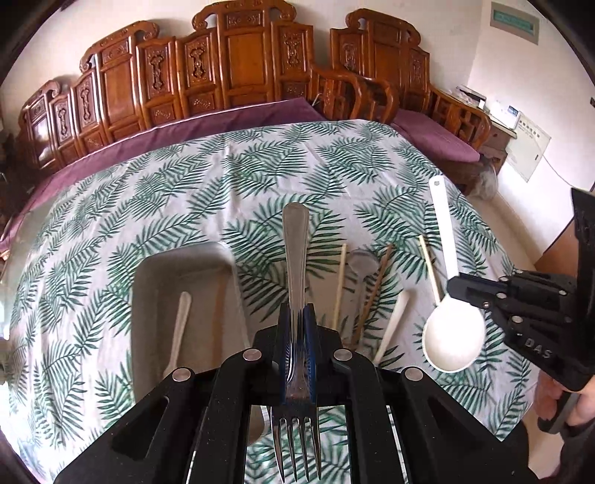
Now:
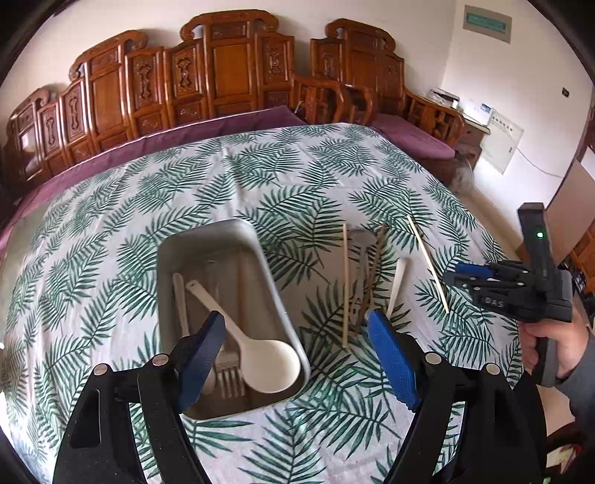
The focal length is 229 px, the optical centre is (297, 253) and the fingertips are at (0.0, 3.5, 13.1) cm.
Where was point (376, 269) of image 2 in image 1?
[373, 303]
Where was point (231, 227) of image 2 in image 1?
[208, 250]
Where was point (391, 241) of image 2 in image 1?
[396, 267]
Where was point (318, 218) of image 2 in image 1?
[315, 235]
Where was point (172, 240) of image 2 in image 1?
[148, 262]
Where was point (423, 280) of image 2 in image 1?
[426, 318]
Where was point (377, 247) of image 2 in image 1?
[378, 275]
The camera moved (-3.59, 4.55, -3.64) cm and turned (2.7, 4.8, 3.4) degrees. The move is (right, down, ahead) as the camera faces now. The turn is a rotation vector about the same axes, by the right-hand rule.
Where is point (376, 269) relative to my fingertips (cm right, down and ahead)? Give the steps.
Same point in image 1: (373, 303)
Lens distortion: small
With the camera's turn undone = (373, 303) rotated by (-2.7, -4.8, -3.4) degrees = (356, 309)
Parallax in y = 309 - 269 = 40 px
Pixels from centre = 309 - 253 = 56 px
Depth = (focal length * move down - pixels from centre * move ahead) / parallax = (229 * 4.55 - 56 * (-3.64)) / 40 = (1041.95 - (-203.84)) / 40 = 1245.79 / 40 = 31.1 cm
Right of the camera ≈ 11.3 cm
Down from the camera ≈ 2.3 cm
Offset = (right, down, depth) - fingertips = (11.3, 2.3, 31.1) - (0.0, 3.5, 13.1) = (11.3, -1.2, 18.0) cm
If I closed now, would that point be between the fingertips? no
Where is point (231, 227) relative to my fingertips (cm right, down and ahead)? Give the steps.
Same point in image 1: (208, 250)
Lens distortion: small
With the camera's turn undone = (208, 250) rotated by (-2.7, -4.8, -3.4) degrees = (185, 267)
Parallax in x = 185 - 231 = -46 px
Pixels from centre = 185 - 297 = -112 px
Depth = (focal length * move right - pixels from centre * move ahead) / parallax = (229 * (-3.59) - (-112) * (-3.64)) / (-46) = (-822.11 - 407.68) / (-46) = -1229.79 / (-46) = 26.7 cm
Right of the camera ≈ -7.9 cm
Down from the camera ≈ -3.1 cm
Offset = (right, down, depth) - fingertips = (-7.9, -3.1, 26.7) - (0.0, 3.5, 13.1) = (-7.9, -6.6, 13.6) cm
If I closed now, would that point be between the fingertips? no
